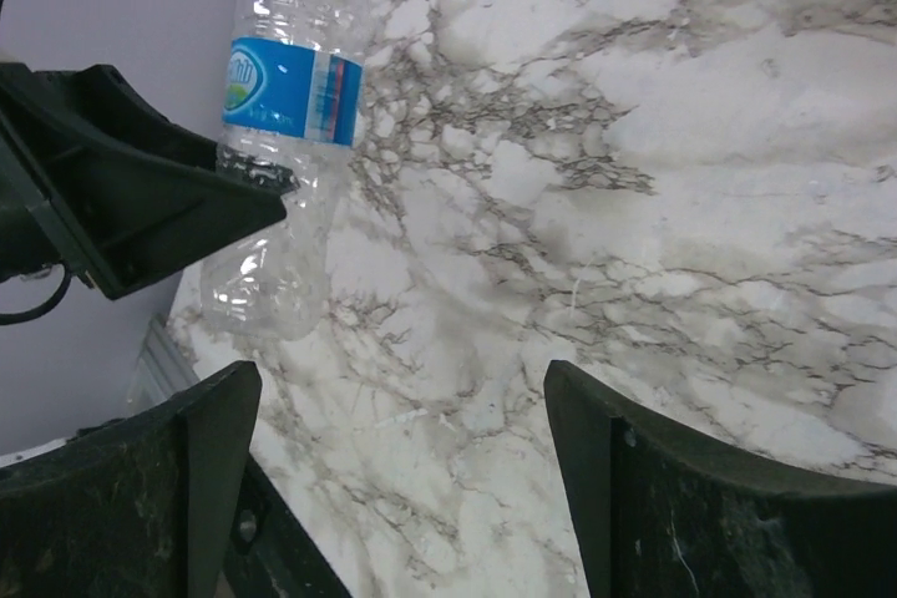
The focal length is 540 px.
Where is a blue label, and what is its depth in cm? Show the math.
Location: (293, 87)
Edges: (228, 77), (356, 103)
Span in pixels = √((356 - 228)² + (103 - 77)²) = 131 px
Physical span ≈ 5.8 cm
Distance from the camera = focal length × physical span / span in pixels = 540 × 5.8 / 131 = 23.9 cm
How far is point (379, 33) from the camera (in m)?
0.51
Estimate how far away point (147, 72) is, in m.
0.64
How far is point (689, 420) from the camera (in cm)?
28.7
